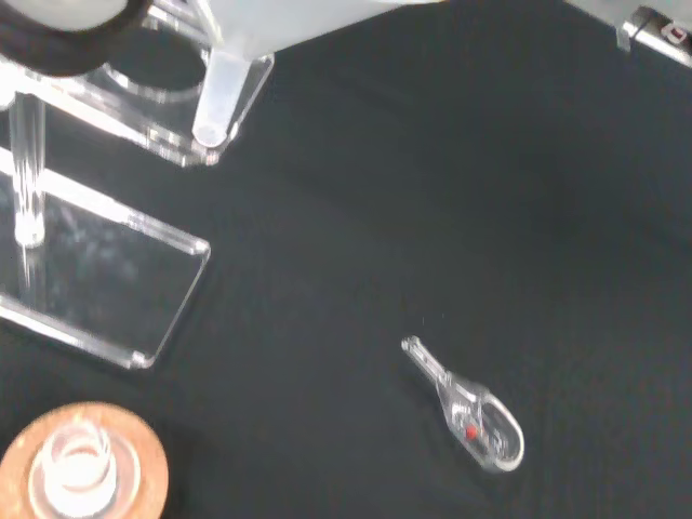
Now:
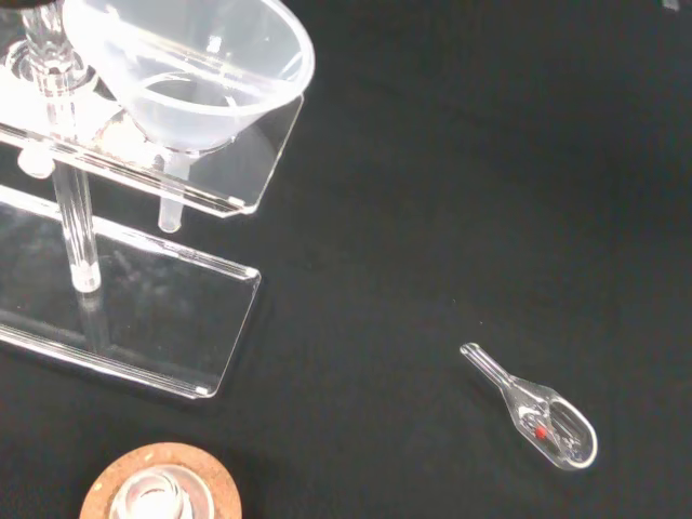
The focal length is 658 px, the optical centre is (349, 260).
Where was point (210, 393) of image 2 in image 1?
[146, 362]
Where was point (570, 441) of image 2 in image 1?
[498, 443]
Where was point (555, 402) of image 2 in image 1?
[487, 403]
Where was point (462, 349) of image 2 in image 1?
[403, 344]
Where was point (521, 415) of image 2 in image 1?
[454, 414]
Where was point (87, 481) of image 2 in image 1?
[9, 437]
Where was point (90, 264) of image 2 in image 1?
[35, 217]
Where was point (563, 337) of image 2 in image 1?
[501, 344]
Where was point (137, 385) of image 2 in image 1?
[72, 347]
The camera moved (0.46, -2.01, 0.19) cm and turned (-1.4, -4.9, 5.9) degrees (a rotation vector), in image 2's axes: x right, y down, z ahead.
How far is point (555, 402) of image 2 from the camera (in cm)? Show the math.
Same point in image 1: (487, 403)
Lens distortion: small
Corrected for the turn = (487, 403) rotated by (1.4, 4.9, -5.9) degrees = (560, 371)
Shift in y = 371 - 402 = -31 px
Pixels from centre = 371 - 260 = 111 px
Depth = (focal length * move down - pixels from centre * move ahead) / shift = (658 * (-2.01) - 111 * 0.19) / (-31) = (-1322.58 - 21.09) / (-31) = -1343.67 / (-31) = 43.3 cm
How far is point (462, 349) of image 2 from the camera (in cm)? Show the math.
Same point in image 1: (403, 344)
Lens distortion: small
Corrected for the turn = (403, 344) rotated by (1.4, 4.9, -5.9) degrees = (468, 320)
Shift in y = 320 - 349 = -29 px
Pixels from centre = 320 - 260 = 60 px
Depth = (focal length * move down - pixels from centre * move ahead) / shift = (658 * (-2.01) - 60 * 0.19) / (-29) = (-1322.58 - 11.4) / (-29) = -1333.98 / (-29) = 46.0 cm
